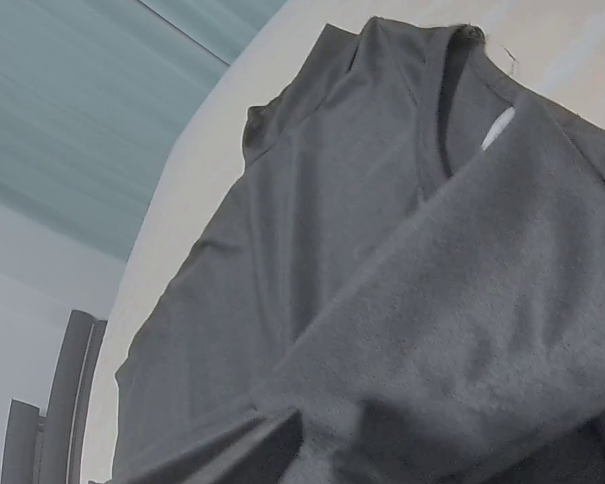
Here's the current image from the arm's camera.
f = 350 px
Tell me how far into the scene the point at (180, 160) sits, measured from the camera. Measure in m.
roughly 1.015 m
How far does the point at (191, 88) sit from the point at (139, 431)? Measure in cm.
roughly 166.2 cm
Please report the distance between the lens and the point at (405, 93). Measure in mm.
roughly 188 mm
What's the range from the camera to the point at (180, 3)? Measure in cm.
roughly 140.2 cm
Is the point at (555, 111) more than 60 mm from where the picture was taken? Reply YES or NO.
YES
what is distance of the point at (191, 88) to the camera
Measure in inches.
roughly 66.9 in
